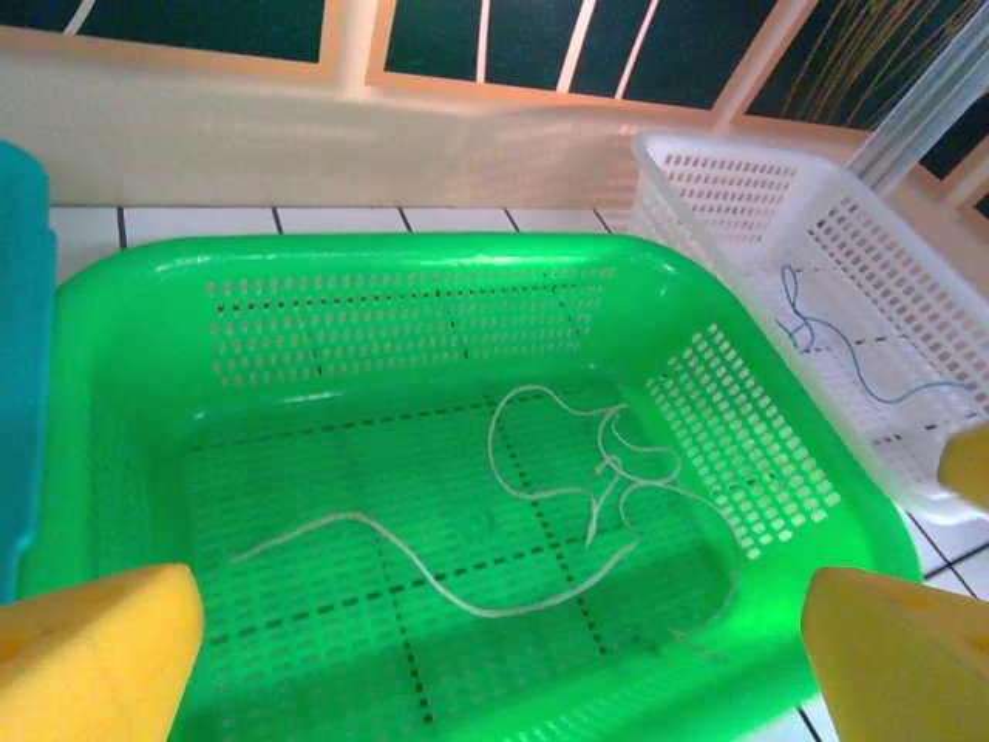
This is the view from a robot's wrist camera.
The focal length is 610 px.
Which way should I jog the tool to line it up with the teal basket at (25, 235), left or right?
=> left
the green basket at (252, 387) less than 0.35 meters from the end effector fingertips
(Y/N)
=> Y
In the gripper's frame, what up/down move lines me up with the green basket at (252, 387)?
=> 0.082 meters down
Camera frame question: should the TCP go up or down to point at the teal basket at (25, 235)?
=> up
